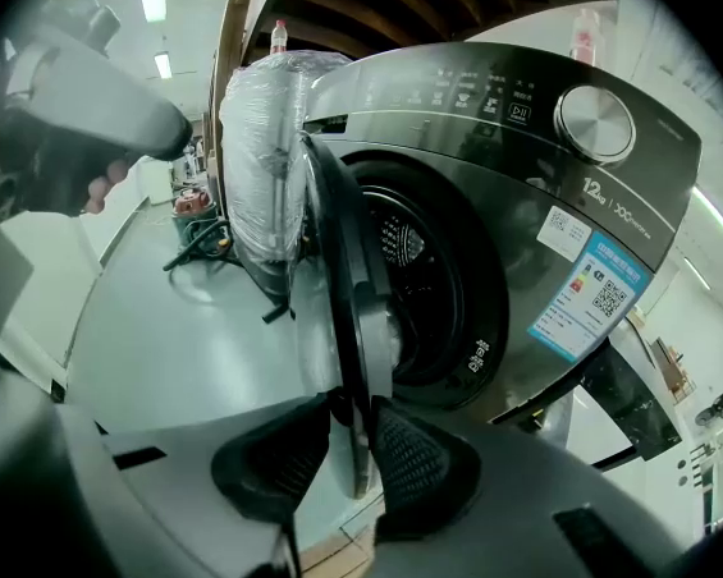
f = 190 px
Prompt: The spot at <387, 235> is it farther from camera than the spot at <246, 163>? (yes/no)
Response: No

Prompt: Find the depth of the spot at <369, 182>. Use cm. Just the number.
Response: 26.4

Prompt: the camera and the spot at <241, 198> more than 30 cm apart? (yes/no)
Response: Yes

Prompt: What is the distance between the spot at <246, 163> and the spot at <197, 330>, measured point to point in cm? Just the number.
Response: 77.9

